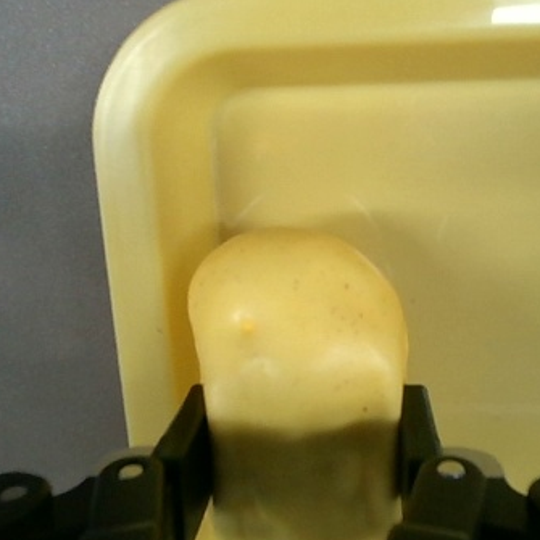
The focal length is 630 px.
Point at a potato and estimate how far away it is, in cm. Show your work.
Location: (299, 348)
Edge pixels: (206, 409), (404, 393)
Apparent size = √((404 - 206)² + (409 - 393)²) = 199 px
True size ≈ 4.4 cm
Distance = focal length · true size / apparent size = 630 · 4.4 / 199 = 13.9 cm
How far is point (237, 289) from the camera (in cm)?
13.8
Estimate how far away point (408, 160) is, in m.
0.191
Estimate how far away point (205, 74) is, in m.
0.179
